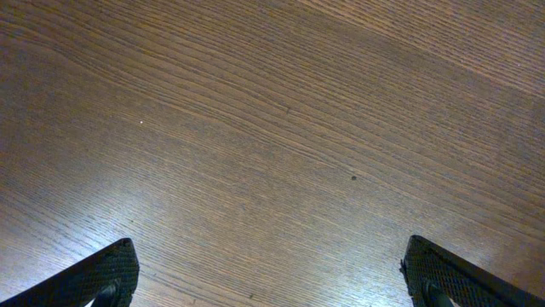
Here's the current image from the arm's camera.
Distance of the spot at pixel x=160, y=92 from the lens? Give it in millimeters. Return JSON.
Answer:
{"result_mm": 221}
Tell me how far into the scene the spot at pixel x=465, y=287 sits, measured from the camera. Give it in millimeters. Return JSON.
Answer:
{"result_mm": 66}
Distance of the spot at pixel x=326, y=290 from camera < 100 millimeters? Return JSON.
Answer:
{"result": false}
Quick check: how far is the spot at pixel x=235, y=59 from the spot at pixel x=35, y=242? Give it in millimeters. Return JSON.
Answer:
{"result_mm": 253}
